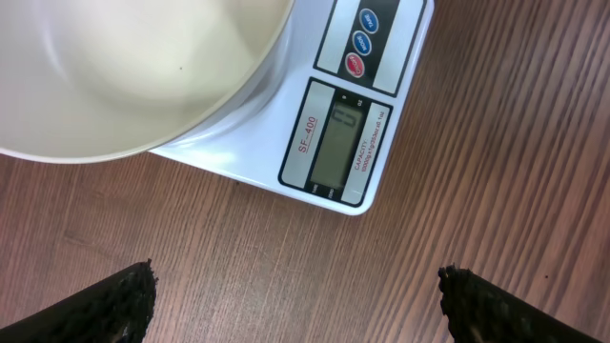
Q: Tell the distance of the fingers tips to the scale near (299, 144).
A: From the fingertips, the distance to the scale comes to 107 millimetres.
